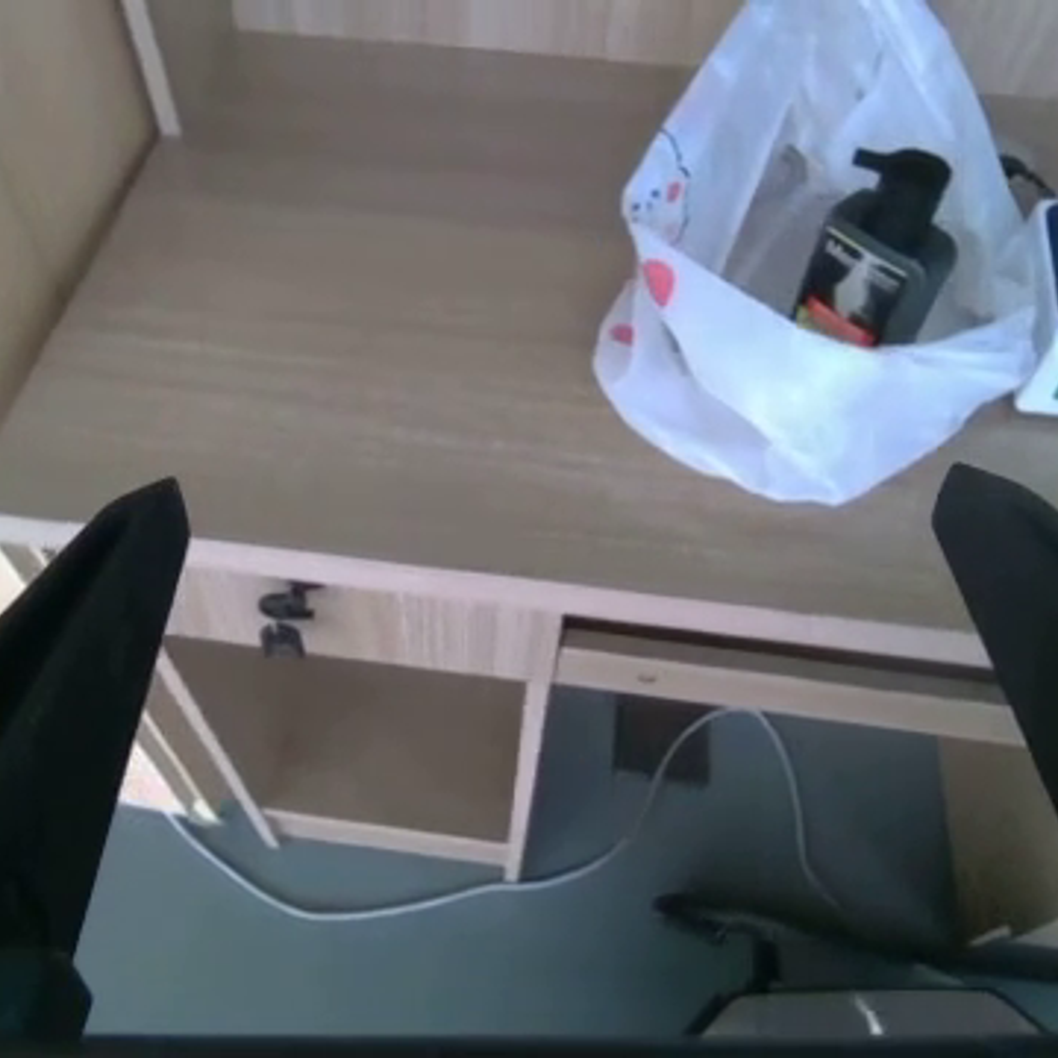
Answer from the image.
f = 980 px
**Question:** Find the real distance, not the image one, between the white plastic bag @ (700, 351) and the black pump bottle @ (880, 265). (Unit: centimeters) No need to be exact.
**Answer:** Approx. 10 cm

